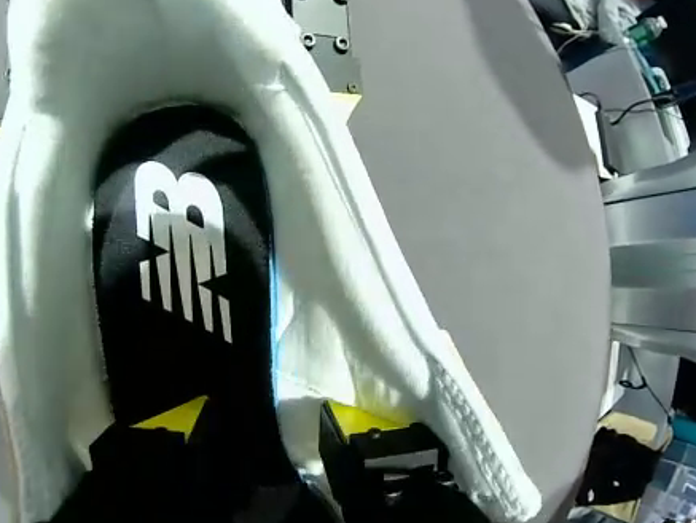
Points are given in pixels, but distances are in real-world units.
The estimated distance from point (384, 51) to point (427, 416) is 0.188 m.
Comparing point (427, 416) and point (539, 241), the more distant object is point (539, 241).
Of point (376, 78) and point (534, 208), the one nearer the lens is point (376, 78).
Of point (384, 51) and point (531, 136), nearest the camera position is point (384, 51).
Point (373, 55) is at a depth of 0.170 m.
Measured point to point, point (534, 208) and point (539, 241) are 0.023 m apart.
The estimated distance from point (531, 136) to point (376, 78) is 0.131 m.
